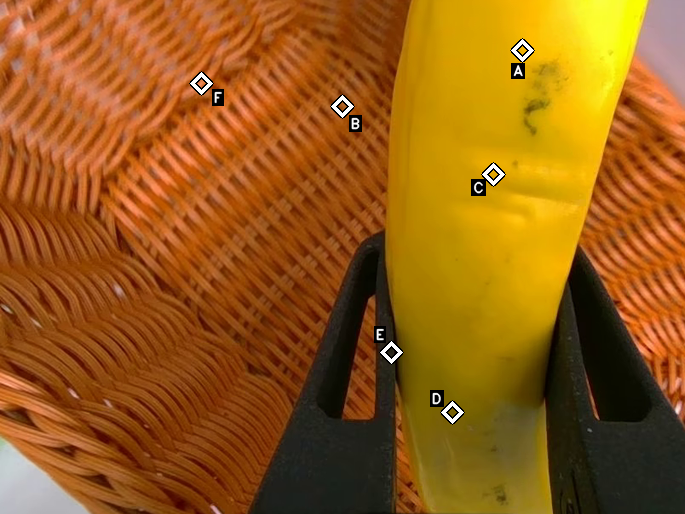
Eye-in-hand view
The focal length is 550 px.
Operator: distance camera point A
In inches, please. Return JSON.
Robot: {"estimate_in": 2.7}
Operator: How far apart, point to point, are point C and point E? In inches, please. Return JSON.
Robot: {"estimate_in": 1.4}
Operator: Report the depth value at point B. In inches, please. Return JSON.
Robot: {"estimate_in": 9.2}
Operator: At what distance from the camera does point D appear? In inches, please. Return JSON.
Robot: {"estimate_in": 3.8}
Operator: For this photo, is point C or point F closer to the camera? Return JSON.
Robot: {"estimate": "point C"}
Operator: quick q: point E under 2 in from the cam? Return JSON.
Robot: {"estimate": false}
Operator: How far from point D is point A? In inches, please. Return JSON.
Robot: {"estimate_in": 2.4}
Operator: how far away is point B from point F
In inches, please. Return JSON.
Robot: {"estimate_in": 2.2}
